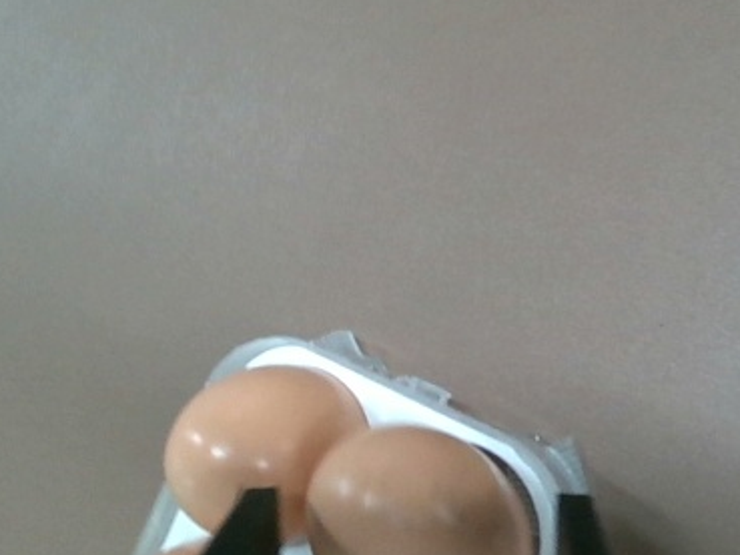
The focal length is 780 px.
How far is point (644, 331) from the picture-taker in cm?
19.4

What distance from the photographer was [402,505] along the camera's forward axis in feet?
0.482

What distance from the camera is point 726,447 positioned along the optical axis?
180 mm

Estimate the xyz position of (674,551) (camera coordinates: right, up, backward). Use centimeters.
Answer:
(7.3, -6.6, -18.1)

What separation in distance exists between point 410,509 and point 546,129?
0.119 meters

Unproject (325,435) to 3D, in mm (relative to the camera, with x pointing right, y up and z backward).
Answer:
(-10, -36, -180)

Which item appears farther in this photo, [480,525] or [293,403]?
[293,403]

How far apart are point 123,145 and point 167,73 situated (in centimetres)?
3.0

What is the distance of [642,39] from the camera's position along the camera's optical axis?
0.683 feet

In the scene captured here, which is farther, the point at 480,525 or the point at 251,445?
the point at 251,445

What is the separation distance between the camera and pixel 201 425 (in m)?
0.186

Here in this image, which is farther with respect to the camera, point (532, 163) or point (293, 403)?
point (532, 163)

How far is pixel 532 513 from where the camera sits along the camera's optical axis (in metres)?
0.173

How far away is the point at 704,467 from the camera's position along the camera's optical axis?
0.181 meters

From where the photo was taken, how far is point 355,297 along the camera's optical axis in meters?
0.235

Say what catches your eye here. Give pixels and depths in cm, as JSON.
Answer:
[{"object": "egg", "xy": [420, 523], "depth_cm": 14.5}, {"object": "box", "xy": [428, 399], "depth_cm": 19.0}]

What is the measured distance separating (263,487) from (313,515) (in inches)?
0.92

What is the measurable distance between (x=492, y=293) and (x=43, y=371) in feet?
0.542
